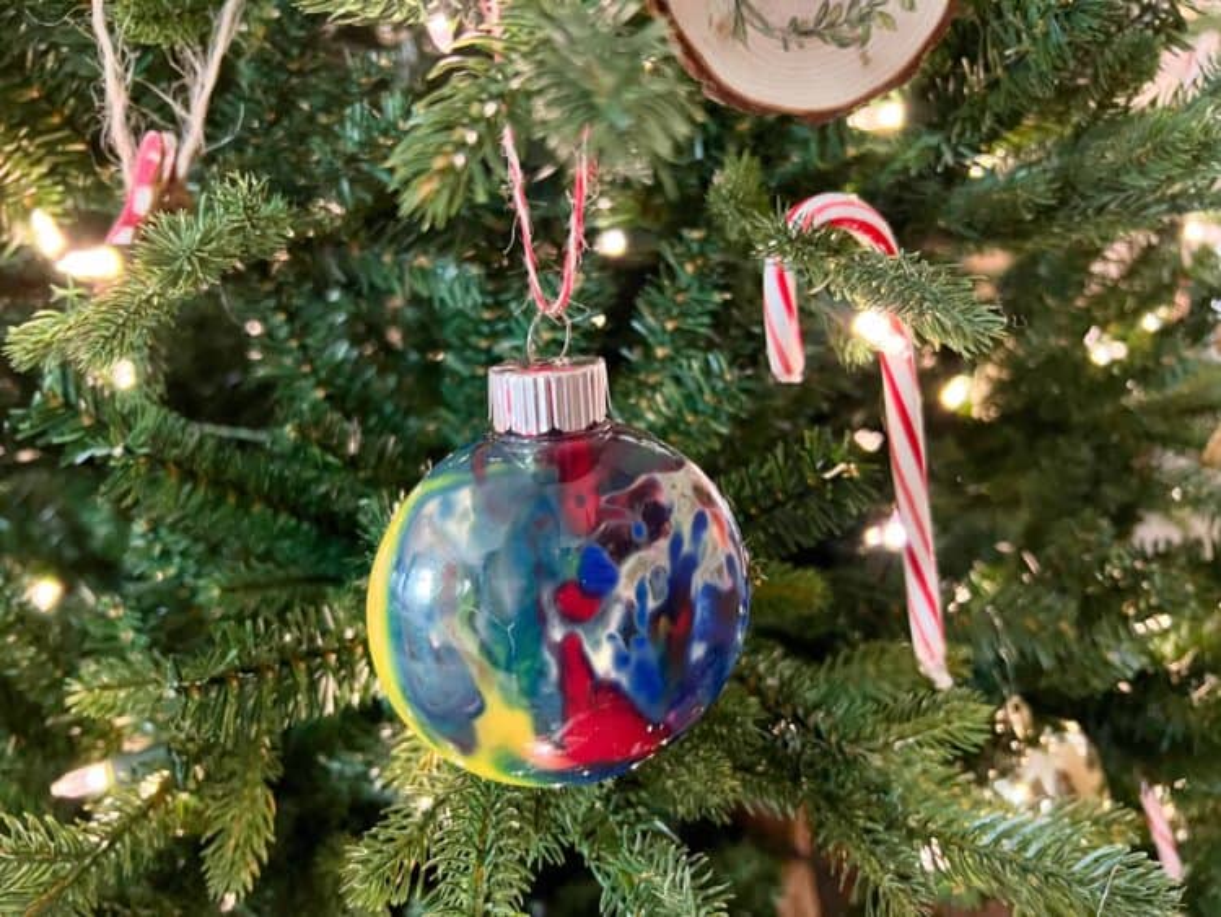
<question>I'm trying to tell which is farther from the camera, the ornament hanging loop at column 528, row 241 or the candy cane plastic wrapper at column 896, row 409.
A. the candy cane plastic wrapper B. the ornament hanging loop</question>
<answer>A</answer>
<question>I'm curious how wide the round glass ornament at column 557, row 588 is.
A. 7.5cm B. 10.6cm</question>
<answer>A</answer>
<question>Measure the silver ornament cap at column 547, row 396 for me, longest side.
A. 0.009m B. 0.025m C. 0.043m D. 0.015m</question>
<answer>B</answer>
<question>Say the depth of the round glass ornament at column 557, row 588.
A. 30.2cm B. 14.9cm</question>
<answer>A</answer>
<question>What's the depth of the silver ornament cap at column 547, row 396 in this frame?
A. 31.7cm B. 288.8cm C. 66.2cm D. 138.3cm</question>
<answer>A</answer>
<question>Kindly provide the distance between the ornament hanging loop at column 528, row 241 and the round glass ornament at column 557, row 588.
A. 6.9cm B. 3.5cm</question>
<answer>A</answer>
